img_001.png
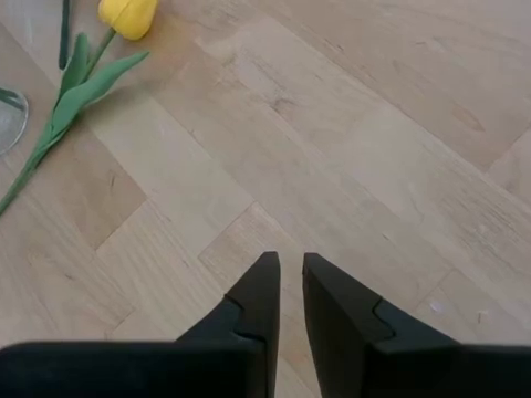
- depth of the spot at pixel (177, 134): 23.3 centimetres
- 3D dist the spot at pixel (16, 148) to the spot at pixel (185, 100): 13.5 centimetres
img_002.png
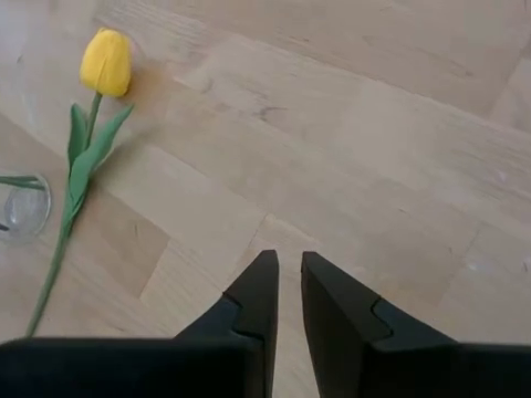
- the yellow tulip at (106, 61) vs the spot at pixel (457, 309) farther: the yellow tulip at (106, 61)
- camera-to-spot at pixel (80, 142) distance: 27.3 centimetres
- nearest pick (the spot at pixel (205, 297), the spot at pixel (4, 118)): the spot at pixel (205, 297)
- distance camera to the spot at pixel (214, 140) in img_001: 22.6 centimetres
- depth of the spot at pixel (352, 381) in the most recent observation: 6.5 centimetres
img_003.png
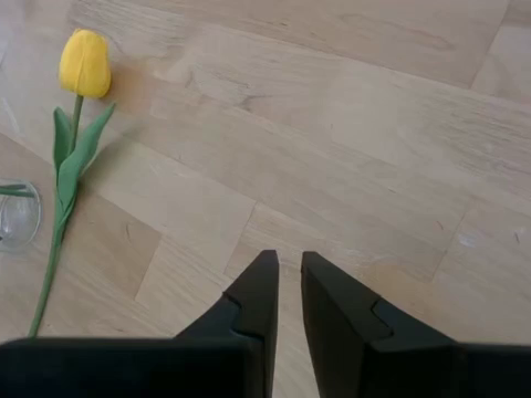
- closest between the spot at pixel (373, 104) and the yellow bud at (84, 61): the spot at pixel (373, 104)
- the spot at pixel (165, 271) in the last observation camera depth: 22.9 centimetres
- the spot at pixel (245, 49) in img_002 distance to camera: 24.0 centimetres
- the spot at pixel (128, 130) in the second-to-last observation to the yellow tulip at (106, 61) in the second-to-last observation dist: 4.9 centimetres
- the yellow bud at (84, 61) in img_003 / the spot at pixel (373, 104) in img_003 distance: 19.4 centimetres
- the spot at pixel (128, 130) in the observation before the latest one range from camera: 26.6 centimetres
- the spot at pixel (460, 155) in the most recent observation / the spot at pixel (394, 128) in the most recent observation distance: 3.4 centimetres
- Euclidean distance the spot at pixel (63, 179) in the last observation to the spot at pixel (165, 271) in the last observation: 10.5 centimetres
